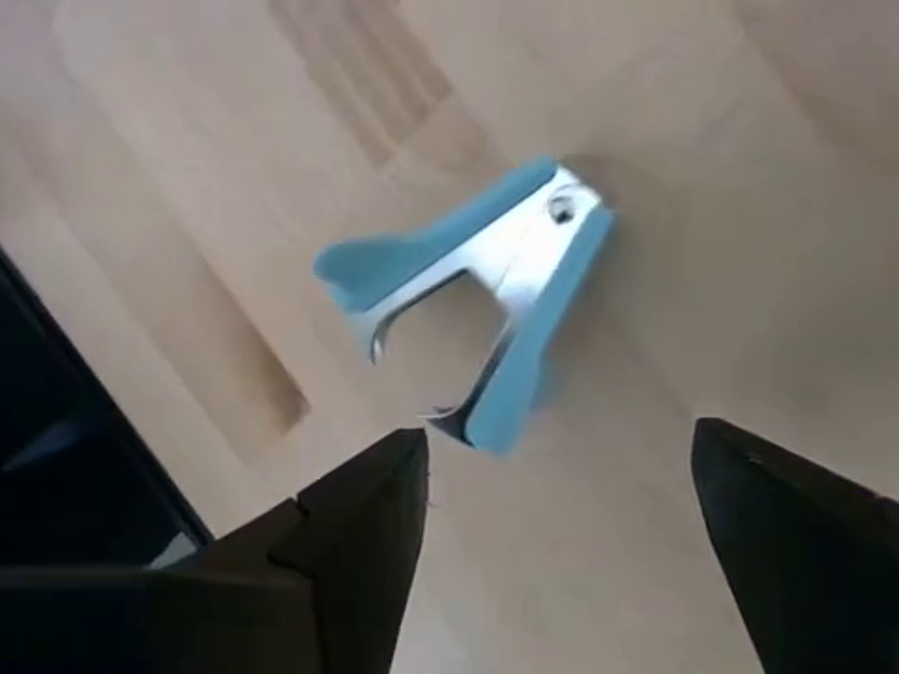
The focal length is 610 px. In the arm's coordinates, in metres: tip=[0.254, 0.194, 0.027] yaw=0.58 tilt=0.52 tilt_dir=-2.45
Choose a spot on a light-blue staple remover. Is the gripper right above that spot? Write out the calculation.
Light-blue staple remover: pixel (521, 236)
Spot straight below the gripper: (617, 381)
Error right in the picture ≈ -0.016 m
Error up in the picture ≈ 0.033 m
Picture right, in the arm's axes = (cos(yaw), sin(yaw)) = (cos(0.58), sin(0.58)) = (0.836, 0.548)
Picture up, in the arm's axes = (-sin(yaw), cos(yaw)) = (-0.548, 0.836)
Move = error right * picture right + error up * picture up = -0.016 * (0.836, 0.548) + 0.033 * (-0.548, 0.836) = (-0.031, 0.019) m
Target = tip + move = (0.254, 0.194) + (-0.031, 0.019) = (0.223, 0.213) m
Length of the move = sqrt((-0.031)^2 + 0.019^2) = 0.036 m
Lined up (within 0.02 m)? 0.036 >= 0.02, so no
